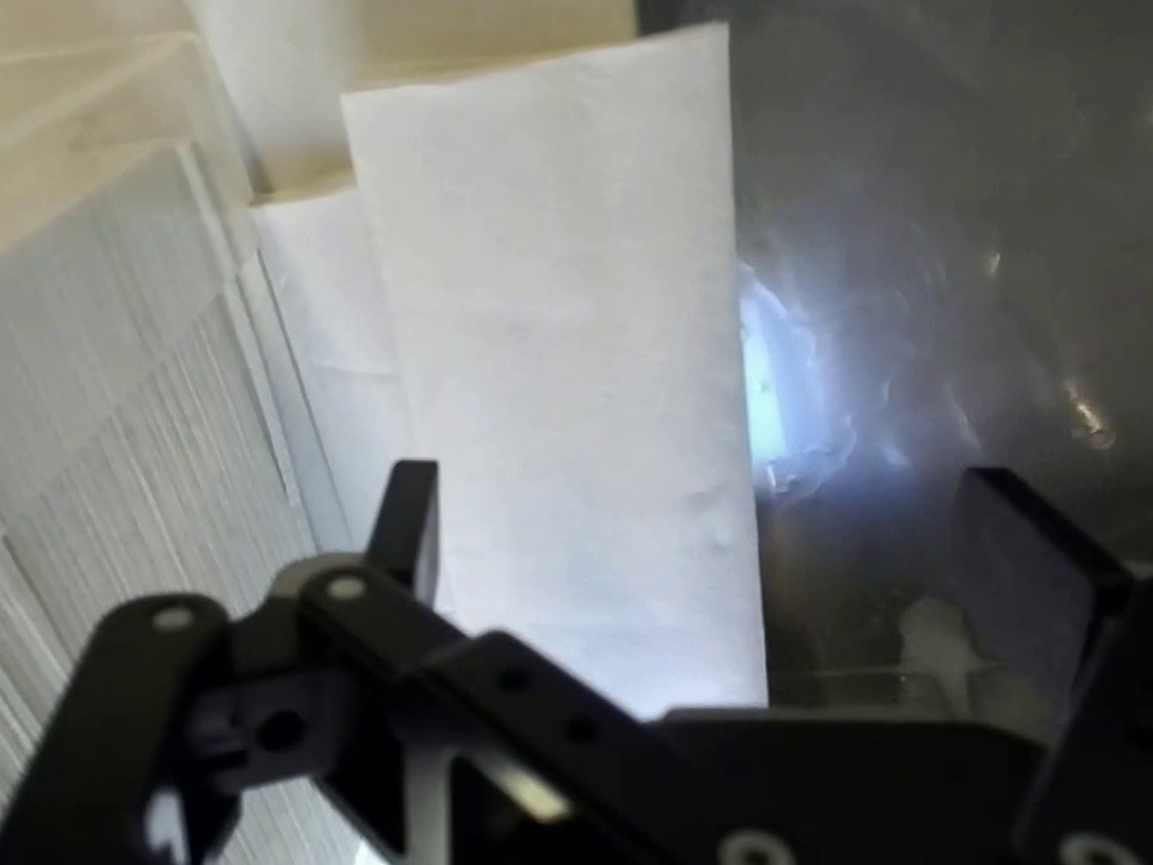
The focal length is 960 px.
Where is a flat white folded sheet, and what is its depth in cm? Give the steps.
Location: (573, 367)
Edge pixels: (410, 399), (740, 364)
Apparent span = √((740 - 410)² + (399 - 364)²) = 332 px
Real span ≈ 7.9 cm
Depth = focal length · real span / apparent span = 960 · 7.9 / 332 = 22.8 cm
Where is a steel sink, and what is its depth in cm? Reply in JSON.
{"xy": [979, 186], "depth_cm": 37.2}
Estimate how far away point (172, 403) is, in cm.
21.2
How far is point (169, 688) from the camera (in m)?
0.096
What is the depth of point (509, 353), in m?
0.221
